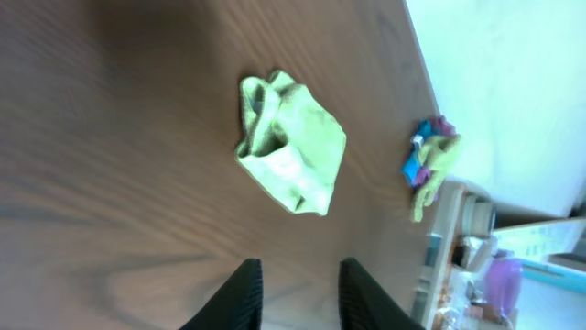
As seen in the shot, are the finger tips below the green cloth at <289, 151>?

Yes.

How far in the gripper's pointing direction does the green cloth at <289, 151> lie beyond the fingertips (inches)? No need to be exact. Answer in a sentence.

Moving straight along its axis, the tool tip reaches the level of the green cloth at <289, 151> after 7 inches.

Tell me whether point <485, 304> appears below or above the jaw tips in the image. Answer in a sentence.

In the image, point <485, 304> is below the jaw tips.

